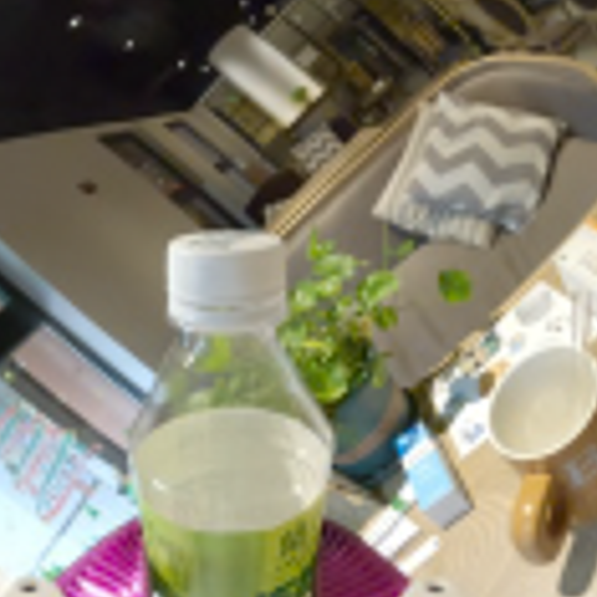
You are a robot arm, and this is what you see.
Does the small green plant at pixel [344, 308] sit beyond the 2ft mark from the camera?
No

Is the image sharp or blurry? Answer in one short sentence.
The image is blurry and lacks fine detail.

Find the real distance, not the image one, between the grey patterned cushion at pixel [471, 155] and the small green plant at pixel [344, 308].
2.9ft

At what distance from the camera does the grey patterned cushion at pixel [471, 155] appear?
3.7ft

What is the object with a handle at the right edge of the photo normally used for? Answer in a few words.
Holding drinks

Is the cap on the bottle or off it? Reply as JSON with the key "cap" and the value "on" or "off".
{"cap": "on"}

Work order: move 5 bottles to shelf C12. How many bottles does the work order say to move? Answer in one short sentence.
The work order says to move 5 bottles.

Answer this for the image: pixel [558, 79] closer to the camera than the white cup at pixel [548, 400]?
No

